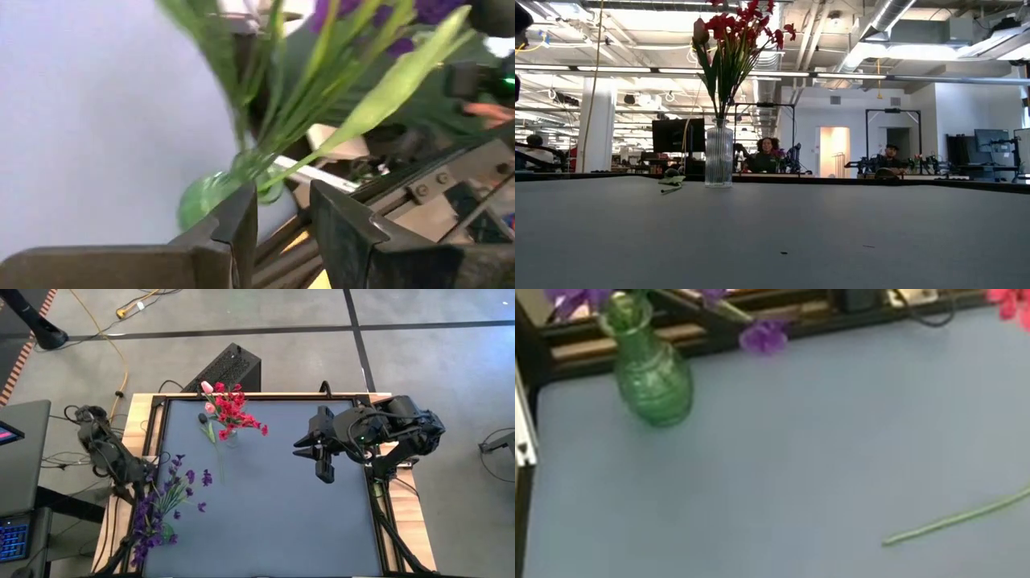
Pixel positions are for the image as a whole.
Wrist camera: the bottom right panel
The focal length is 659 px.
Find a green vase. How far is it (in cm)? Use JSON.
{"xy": [652, 369], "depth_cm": 61.9}
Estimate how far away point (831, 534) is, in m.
0.601
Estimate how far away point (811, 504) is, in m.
0.619
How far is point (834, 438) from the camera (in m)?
0.652
